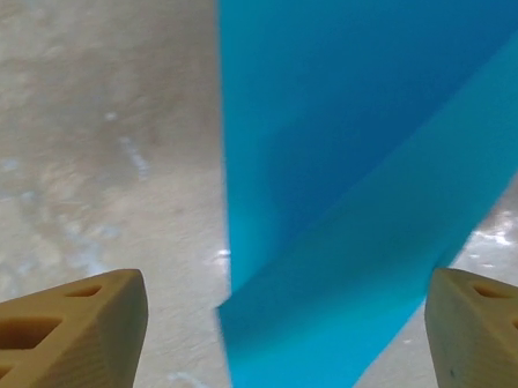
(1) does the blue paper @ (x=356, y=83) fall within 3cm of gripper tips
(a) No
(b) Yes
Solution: a
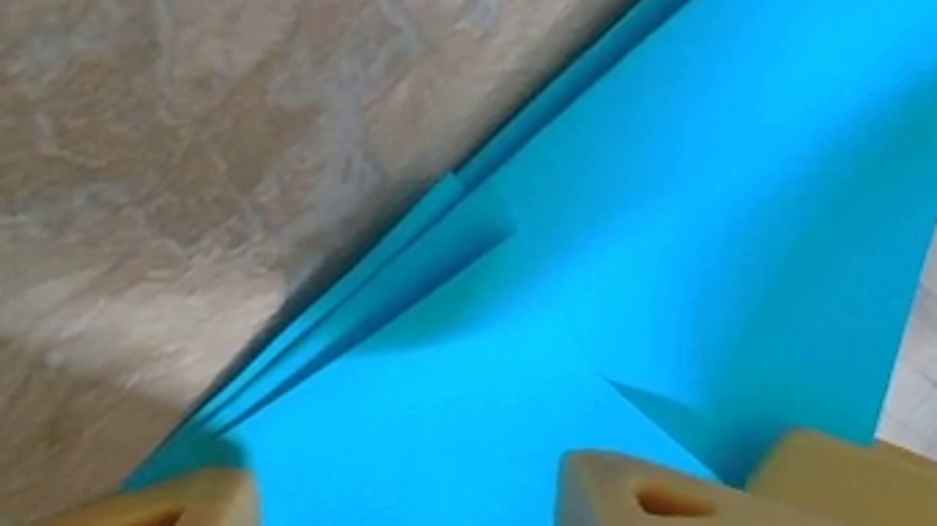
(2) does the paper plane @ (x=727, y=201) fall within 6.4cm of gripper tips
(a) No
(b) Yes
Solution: b
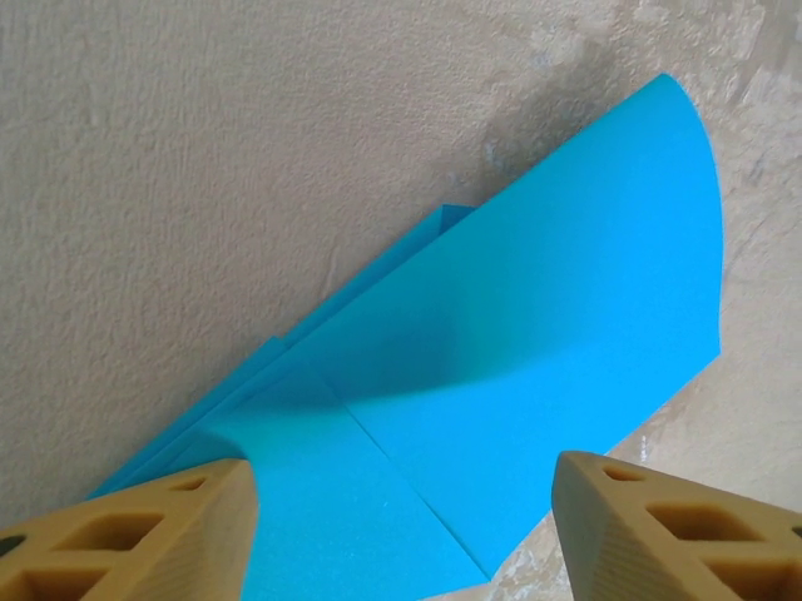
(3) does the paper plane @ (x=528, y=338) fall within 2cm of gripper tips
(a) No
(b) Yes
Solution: a
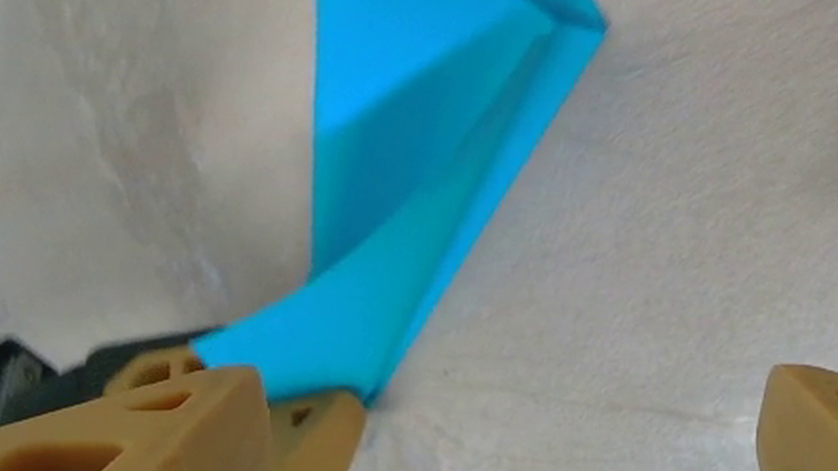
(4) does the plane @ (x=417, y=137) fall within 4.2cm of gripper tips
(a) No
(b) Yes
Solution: a
